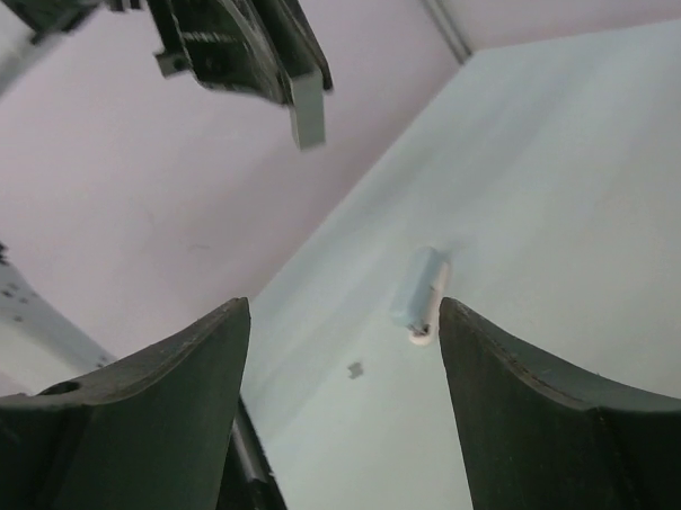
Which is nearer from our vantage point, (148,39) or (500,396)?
(500,396)

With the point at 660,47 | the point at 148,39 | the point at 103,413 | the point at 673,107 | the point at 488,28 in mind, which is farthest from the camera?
the point at 488,28

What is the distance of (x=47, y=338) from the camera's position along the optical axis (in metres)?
0.38

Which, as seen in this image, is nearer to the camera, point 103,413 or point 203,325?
point 103,413

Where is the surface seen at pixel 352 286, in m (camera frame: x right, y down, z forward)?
(0.017, 0.044, 0.612)

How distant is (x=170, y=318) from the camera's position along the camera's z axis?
762 millimetres

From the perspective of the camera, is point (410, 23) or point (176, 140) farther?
point (410, 23)

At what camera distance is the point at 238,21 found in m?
0.18

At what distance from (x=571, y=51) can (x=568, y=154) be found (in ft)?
0.76

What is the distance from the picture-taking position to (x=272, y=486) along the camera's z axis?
1.538 ft

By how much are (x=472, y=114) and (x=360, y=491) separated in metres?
0.56

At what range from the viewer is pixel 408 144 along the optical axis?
771 millimetres

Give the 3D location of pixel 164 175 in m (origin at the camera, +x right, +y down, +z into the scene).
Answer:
(-0.275, -0.125, 0.690)

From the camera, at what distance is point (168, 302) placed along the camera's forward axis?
0.75 metres

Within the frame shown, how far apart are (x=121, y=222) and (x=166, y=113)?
0.598 feet

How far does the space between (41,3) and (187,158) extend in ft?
1.47

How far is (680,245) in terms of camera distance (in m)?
0.34

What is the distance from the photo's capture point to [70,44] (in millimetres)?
596

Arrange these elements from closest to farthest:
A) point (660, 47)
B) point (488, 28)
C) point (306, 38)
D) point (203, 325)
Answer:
point (203, 325) → point (306, 38) → point (660, 47) → point (488, 28)

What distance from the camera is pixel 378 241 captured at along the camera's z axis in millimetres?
642

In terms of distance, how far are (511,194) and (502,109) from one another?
19.3 centimetres

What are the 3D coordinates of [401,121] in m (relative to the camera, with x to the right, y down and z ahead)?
(0.115, -0.250, 0.821)

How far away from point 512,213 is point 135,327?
61.8 cm
